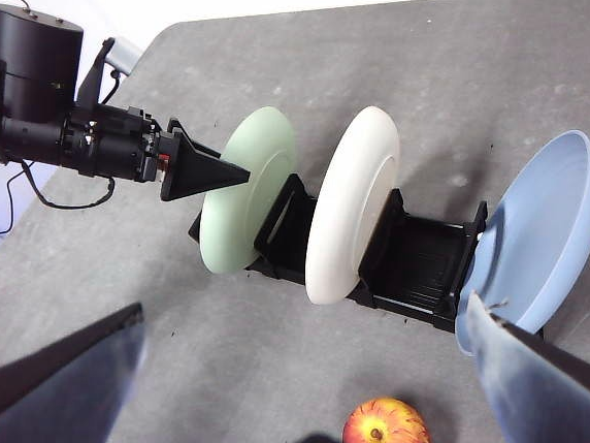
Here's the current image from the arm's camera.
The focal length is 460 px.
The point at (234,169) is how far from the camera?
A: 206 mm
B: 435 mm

B

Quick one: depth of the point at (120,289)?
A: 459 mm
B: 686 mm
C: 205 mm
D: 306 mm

B

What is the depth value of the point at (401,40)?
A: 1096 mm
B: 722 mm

B

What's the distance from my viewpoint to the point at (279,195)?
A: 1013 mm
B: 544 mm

B

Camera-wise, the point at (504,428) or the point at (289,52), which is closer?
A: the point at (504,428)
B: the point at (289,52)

A

